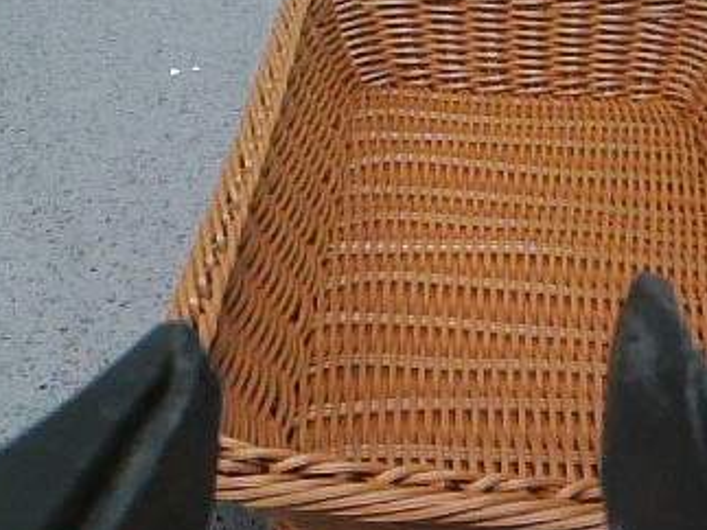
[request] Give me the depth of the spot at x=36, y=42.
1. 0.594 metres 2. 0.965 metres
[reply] 1
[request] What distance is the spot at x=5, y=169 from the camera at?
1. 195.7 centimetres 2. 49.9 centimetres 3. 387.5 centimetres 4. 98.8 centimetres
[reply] 2
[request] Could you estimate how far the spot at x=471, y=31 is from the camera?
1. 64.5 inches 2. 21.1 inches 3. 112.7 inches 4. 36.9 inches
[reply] 2
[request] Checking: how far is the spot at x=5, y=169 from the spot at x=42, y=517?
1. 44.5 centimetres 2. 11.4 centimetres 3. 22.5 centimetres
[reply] 1
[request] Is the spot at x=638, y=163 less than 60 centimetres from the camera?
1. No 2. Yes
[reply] 2
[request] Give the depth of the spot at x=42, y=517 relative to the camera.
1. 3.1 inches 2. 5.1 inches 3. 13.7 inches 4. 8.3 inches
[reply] 1
